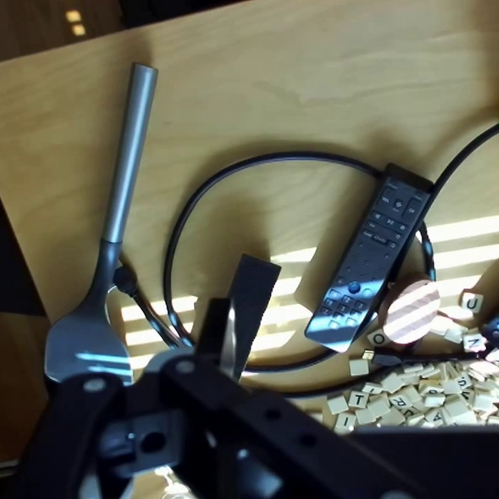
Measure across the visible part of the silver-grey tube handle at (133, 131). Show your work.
Real size ≈ 15.7 cm
Edge pixels: (114, 242), (145, 66)
Apparent size = √((145 - 114)² + (242 - 66)²) = 179 px
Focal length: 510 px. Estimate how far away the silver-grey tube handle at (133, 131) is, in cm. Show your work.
Depth = focal length · real size / apparent size = 510 · 15.7 / 179 = 44.7 cm
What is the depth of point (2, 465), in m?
1.536
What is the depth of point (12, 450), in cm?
154.4
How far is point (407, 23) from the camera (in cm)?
42.5
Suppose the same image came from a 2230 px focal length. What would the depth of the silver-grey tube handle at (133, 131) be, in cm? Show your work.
Depth = focal length · real size / apparent size = 2230 · 15.7 / 179 = 195.6 cm
